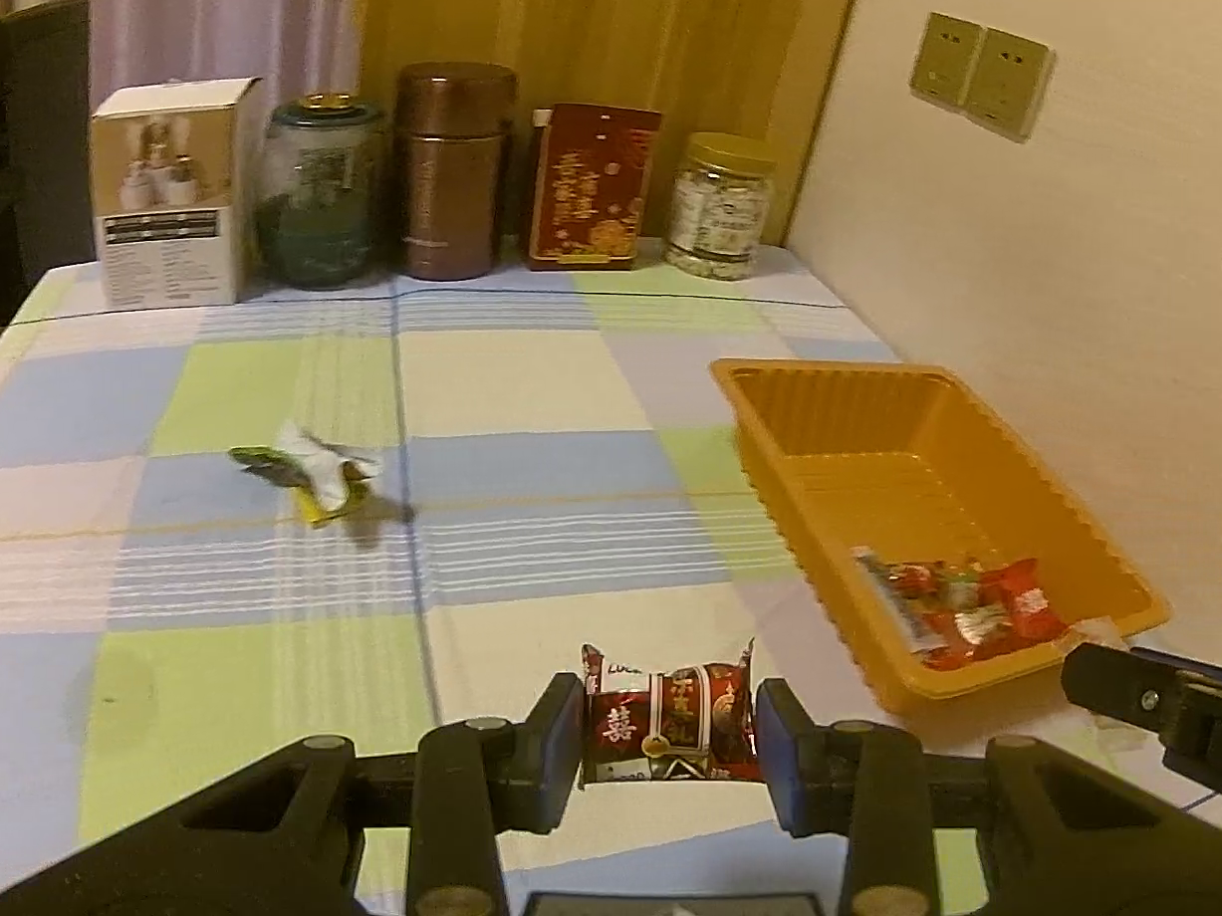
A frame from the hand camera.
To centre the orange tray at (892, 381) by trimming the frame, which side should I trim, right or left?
left
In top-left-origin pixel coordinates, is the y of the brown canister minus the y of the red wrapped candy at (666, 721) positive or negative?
negative
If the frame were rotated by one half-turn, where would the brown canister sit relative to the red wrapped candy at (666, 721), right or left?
right
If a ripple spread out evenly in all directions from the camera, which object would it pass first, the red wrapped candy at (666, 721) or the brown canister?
the red wrapped candy
